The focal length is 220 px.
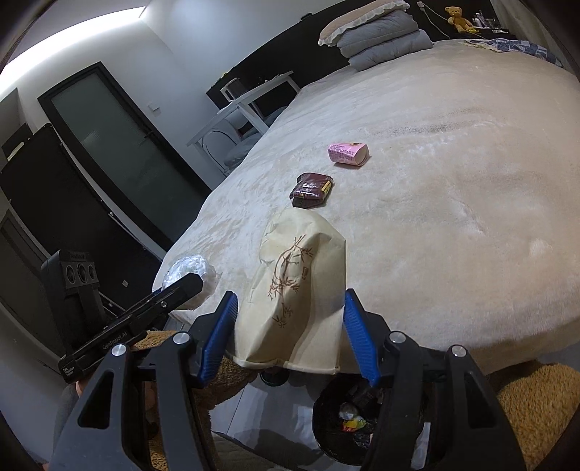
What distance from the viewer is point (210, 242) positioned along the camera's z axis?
1.428ft

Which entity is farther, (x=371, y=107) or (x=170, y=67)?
(x=170, y=67)

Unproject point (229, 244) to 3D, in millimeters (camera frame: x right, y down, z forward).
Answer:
(-101, 6, 383)

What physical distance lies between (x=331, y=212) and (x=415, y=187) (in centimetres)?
11.3

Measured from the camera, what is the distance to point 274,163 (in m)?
0.489

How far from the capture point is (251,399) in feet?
2.098

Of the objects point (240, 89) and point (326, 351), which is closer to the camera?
point (326, 351)

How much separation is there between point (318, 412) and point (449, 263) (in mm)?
438

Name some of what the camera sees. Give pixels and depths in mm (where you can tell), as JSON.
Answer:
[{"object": "bin", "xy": [327, 416], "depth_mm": 405}, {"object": "beige paper bag", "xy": [293, 290], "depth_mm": 99}, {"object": "dark glass door", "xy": [119, 145]}, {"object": "tan rug", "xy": [532, 401]}]

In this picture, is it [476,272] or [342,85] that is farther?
[342,85]

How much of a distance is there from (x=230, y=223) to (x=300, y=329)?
368mm

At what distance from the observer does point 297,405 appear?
549 mm

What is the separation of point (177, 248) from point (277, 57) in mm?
1931

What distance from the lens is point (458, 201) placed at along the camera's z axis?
0.561 feet

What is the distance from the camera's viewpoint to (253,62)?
1.577m

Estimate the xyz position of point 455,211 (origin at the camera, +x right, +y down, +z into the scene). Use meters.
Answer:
(0.163, -0.028, 0.170)

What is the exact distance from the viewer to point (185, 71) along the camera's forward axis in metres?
1.694

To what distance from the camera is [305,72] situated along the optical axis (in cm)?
156.4
